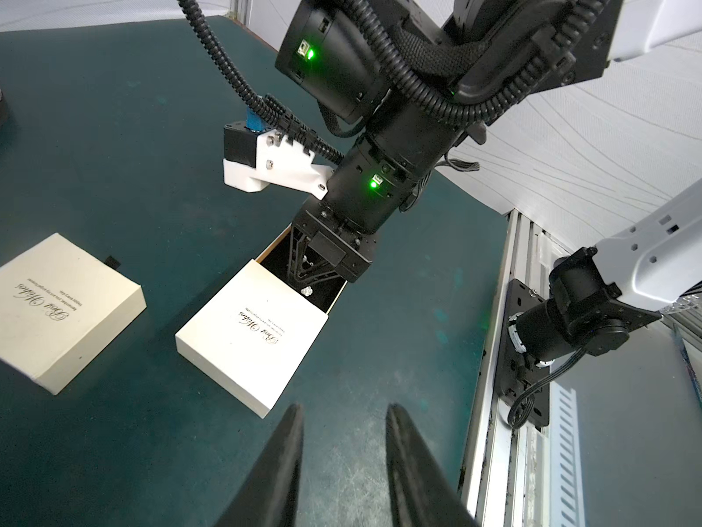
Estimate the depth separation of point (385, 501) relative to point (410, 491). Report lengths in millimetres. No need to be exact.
~182 mm
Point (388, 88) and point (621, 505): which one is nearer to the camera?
point (388, 88)
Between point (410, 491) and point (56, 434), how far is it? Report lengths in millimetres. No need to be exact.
~251 mm
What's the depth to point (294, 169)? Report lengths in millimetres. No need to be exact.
~220 mm
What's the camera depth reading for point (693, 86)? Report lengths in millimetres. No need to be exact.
~403 mm
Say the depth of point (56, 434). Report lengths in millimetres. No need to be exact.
~196 mm
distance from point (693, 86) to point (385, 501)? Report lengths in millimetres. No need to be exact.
~623 mm
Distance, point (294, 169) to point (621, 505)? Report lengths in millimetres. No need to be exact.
~471 mm
